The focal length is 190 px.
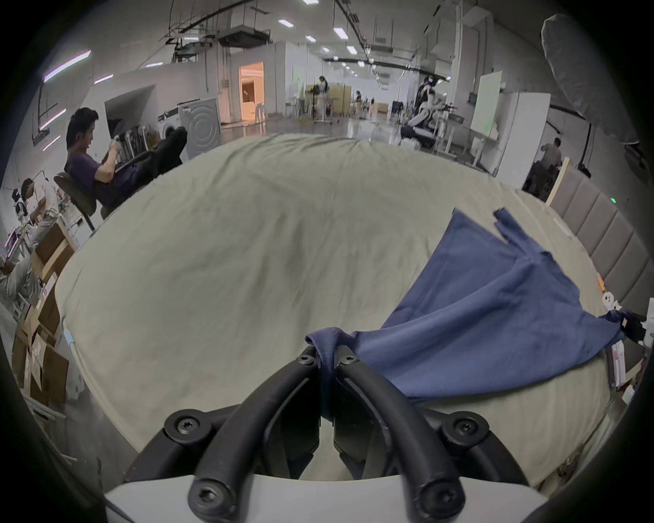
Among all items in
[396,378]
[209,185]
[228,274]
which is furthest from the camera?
[209,185]

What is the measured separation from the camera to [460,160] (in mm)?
2881

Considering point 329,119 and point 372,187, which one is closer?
point 372,187

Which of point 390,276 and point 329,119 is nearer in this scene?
point 390,276

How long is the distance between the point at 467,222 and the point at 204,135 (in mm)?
2600

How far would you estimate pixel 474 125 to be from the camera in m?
2.55

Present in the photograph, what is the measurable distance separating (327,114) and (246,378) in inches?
258.27

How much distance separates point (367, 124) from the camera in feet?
15.04

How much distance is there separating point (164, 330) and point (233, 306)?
95mm

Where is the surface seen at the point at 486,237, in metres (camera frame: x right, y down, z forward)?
(0.313, -0.050, 0.296)

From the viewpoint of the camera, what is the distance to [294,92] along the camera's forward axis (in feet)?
15.66

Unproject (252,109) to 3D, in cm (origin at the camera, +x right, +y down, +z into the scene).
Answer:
(-262.0, -534.0, 507.7)

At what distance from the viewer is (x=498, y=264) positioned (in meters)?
0.25

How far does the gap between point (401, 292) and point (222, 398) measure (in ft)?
0.71

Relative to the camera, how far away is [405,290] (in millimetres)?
218

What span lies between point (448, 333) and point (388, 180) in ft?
1.31

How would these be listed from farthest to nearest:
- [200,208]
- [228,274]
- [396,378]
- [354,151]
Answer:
[354,151]
[200,208]
[228,274]
[396,378]

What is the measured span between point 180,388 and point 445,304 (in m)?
0.30

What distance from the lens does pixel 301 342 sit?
0.566ft

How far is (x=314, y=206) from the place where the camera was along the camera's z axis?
1.109 feet

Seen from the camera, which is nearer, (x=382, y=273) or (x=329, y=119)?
(x=382, y=273)

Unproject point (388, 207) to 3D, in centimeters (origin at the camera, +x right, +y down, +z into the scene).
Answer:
(11.6, -10.4, 34.7)

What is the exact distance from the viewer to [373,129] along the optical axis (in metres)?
4.08
